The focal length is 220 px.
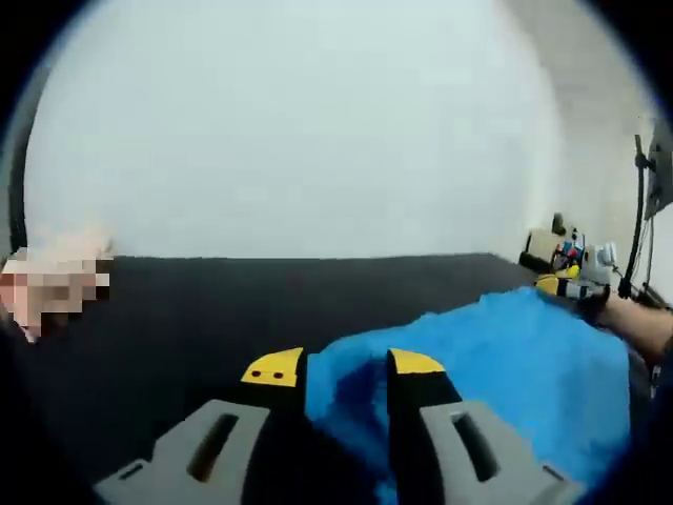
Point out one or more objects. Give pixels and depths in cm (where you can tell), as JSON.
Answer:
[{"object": "bench", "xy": [189, 305], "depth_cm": 18.8}, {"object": "blue cloth", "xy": [526, 347]}]

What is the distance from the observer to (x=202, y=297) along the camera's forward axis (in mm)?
208

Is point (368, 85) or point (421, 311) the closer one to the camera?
point (421, 311)

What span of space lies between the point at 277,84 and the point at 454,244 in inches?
22.30

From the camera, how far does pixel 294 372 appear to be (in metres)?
0.09

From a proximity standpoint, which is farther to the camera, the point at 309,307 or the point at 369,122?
the point at 369,122

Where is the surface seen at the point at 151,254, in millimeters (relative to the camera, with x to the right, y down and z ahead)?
(-300, 2, 258)

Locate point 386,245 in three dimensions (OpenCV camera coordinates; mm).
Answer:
(94, -15, 453)

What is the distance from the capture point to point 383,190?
0.41m

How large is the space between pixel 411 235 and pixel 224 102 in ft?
1.45

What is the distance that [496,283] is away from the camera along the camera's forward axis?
0.39 metres

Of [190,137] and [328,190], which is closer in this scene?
[190,137]

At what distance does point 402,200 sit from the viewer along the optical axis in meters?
0.43

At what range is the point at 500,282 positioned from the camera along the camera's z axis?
1.300 feet

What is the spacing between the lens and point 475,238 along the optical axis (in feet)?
2.00

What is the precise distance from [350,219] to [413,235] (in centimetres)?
16.8

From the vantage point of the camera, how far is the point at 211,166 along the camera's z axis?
0.27 m

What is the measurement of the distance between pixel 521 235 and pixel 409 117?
2.968ft
